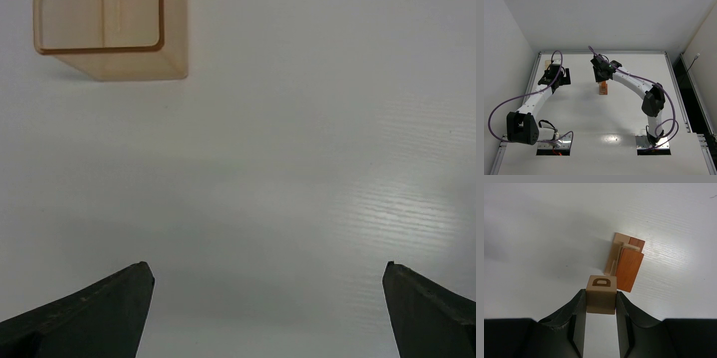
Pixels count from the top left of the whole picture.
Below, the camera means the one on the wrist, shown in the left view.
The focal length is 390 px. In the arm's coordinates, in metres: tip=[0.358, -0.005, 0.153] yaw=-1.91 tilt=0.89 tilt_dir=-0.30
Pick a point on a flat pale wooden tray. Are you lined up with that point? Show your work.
Flat pale wooden tray: pixel (110, 31)
Going straight down, the gripper lands at: (282, 252)
Offset right in the picture ≈ -0.128 m
Offset up in the picture ≈ 0.168 m
Picture right, in the arm's axes = (cos(yaw), sin(yaw)) = (cos(-1.91), sin(-1.91)) = (-0.333, -0.943)
Picture up, in the arm's axes = (-sin(yaw), cos(yaw)) = (0.943, -0.333)
Move = offset right · picture right + offset up · picture up = -0.128 · (-0.333, -0.943) + 0.168 · (0.943, -0.333) = (0.201, 0.065) m
Target = tip + move = (0.358, -0.005) + (0.201, 0.065) = (0.559, 0.060) m
Distance to move = √(0.201² + 0.065²) = 0.211 m
Lined up (within 0.02 m)? 0.211 ≥ 0.02, so no
